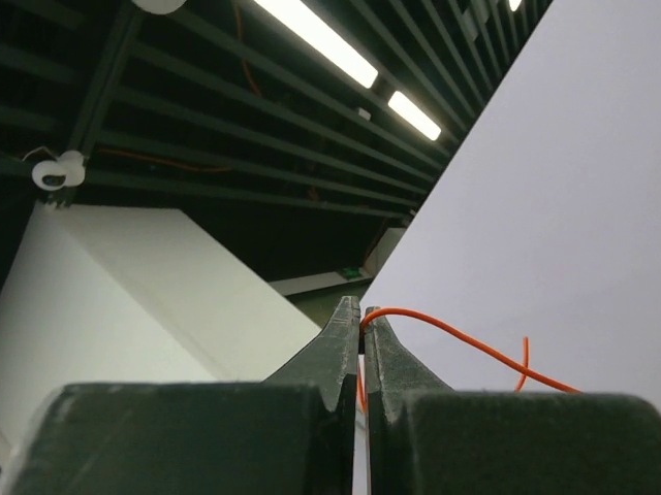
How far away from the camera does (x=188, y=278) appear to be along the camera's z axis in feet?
4.777

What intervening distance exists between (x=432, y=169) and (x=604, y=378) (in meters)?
3.632

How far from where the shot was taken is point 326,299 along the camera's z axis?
11.011 feet

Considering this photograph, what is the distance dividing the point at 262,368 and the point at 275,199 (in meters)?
1.361

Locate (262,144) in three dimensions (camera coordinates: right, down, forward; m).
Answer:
(-0.321, -0.493, 2.177)

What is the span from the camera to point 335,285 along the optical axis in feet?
11.725

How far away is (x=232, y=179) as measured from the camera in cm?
216.4

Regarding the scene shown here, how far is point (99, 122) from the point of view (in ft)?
4.446

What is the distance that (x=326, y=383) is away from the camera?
0.079 m

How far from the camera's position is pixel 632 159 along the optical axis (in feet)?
2.018

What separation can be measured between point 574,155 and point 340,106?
6.160 feet

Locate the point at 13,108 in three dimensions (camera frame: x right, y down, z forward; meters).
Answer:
(-0.806, -0.355, 1.197)

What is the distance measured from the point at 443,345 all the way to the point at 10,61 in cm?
119.5

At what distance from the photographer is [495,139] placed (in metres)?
0.702

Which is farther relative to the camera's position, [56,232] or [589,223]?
[56,232]

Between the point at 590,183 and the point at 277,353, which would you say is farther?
the point at 277,353

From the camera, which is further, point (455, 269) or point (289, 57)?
point (289, 57)

